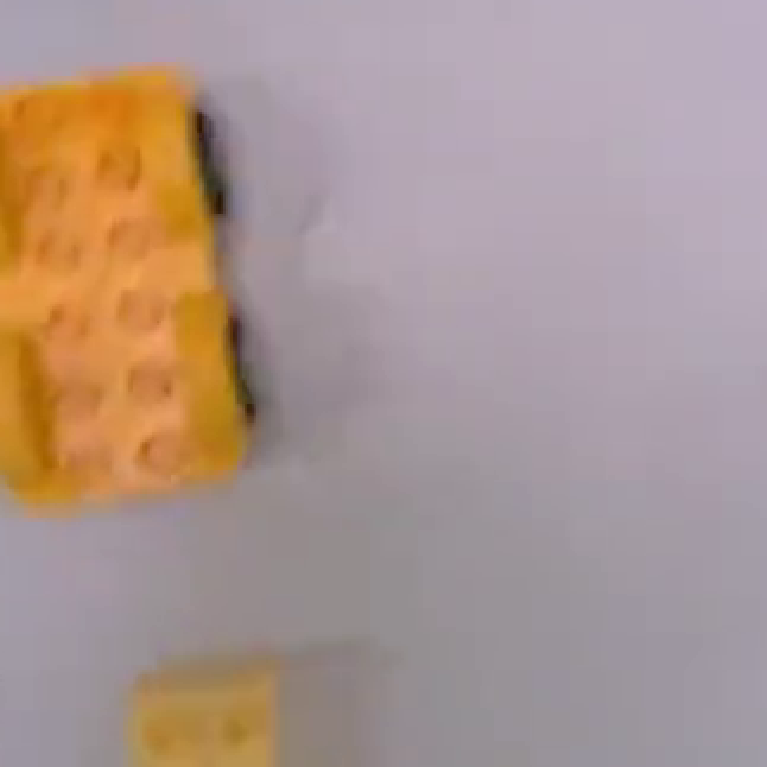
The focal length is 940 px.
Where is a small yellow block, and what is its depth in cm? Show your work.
Position in the image: (205, 725)
Endpoints: (129, 742), (276, 742)
Size in pixels = 276 - 129 = 147 px
Actual size ≈ 3.0 cm
Depth = focal length * actual size / size in pixels = 940 * 3.0 / 147 = 19.2 cm
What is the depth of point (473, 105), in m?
0.24
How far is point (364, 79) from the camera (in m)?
0.24
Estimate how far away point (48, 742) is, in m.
0.21
